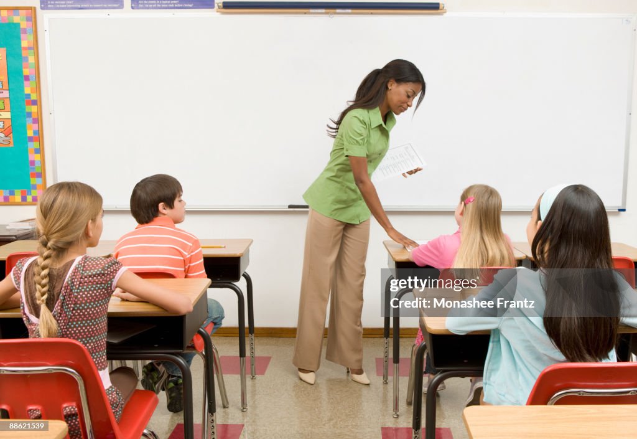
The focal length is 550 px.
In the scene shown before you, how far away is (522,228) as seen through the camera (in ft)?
11.8

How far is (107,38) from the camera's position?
3449 mm

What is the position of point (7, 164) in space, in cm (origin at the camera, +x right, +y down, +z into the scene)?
(-204, -36, 361)

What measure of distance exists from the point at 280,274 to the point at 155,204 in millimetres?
1637

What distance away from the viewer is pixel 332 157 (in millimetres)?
2838

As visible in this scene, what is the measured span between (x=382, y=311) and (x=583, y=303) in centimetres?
230

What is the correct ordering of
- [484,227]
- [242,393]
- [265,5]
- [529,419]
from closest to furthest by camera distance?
[529,419], [484,227], [242,393], [265,5]

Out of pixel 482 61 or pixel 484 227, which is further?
pixel 482 61

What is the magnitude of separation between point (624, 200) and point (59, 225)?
11.0ft

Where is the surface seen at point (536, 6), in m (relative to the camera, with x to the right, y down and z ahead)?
(1.34, -1.30, 3.38)

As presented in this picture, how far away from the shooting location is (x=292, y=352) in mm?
3424

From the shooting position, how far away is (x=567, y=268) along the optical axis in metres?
1.33

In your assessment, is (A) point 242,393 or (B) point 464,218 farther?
(A) point 242,393

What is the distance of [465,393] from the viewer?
2775mm

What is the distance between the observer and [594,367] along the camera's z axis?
3.74 ft

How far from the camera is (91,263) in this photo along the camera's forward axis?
1.44 m

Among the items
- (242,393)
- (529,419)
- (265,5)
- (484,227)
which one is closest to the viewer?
(529,419)

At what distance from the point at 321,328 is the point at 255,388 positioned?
0.46 meters

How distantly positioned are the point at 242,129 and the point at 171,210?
1.44 m

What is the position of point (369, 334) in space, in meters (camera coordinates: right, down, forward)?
(0.34, 0.77, 3.71)

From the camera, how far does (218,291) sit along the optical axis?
3752mm

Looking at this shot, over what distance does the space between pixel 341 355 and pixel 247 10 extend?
2.13 metres

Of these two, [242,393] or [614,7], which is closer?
[242,393]
